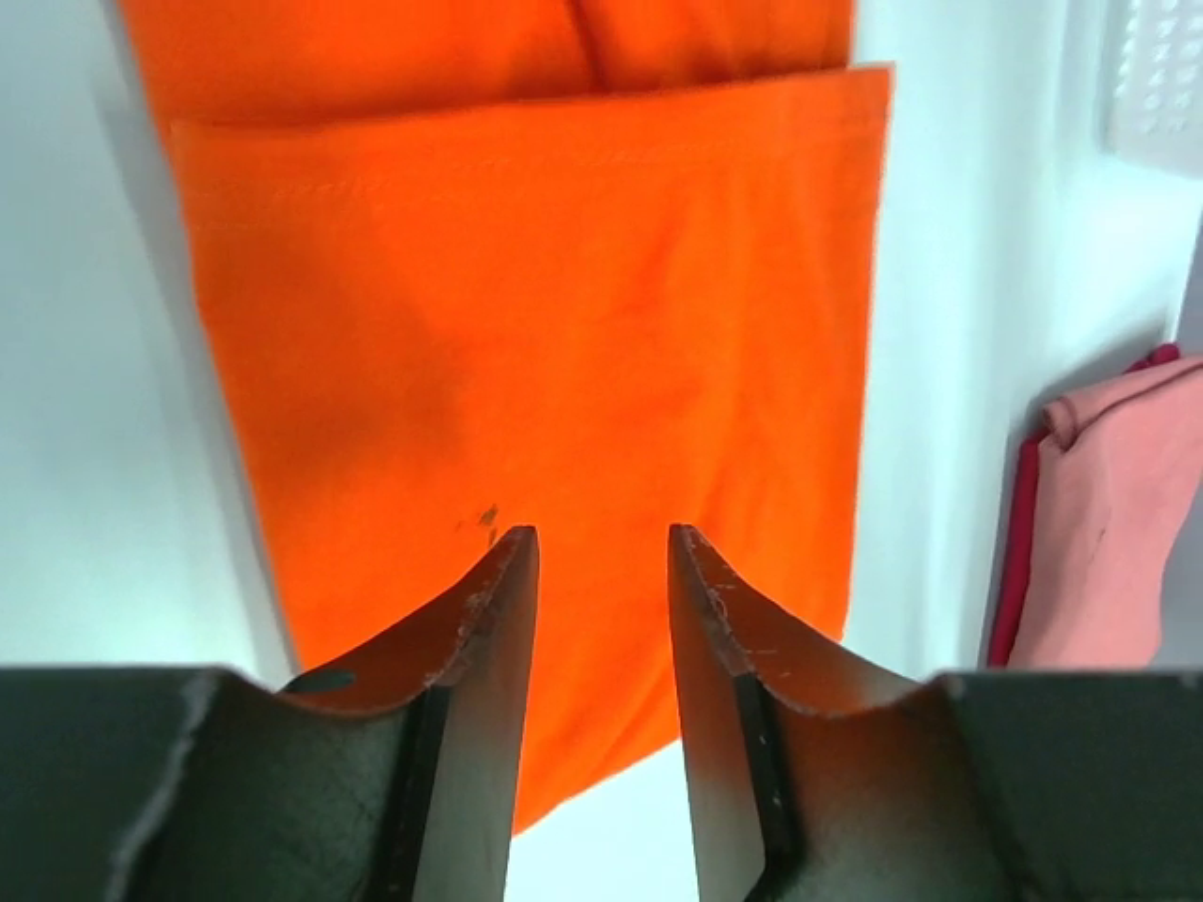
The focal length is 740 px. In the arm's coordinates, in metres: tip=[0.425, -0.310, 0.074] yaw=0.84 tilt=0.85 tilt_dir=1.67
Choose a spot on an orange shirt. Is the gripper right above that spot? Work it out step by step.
Orange shirt: at (532, 254)
Spot straight below the gripper: (486, 484)
Gap right in the image ~ 0.014 m
Gap up in the image ~ 0.055 m
Image right, in the arm's axes = (cos(yaw), sin(yaw)) = (cos(0.84), sin(0.84)) = (0.667, 0.745)
Image up, in the arm's axes = (-sin(yaw), cos(yaw)) = (-0.745, 0.667)
Move = gap right * image right + gap up * image up = 0.014 * (0.667, 0.745) + 0.055 * (-0.745, 0.667) = (-0.032, 0.047) m
New position = tip + move = (0.425, -0.310) + (-0.032, 0.047) = (0.393, -0.263) m
Distance to move = sqrt((-0.032)**2 + 0.047**2) = 0.057 m
Lined up (within 0.02 m)? 0.057 >= 0.02, so no
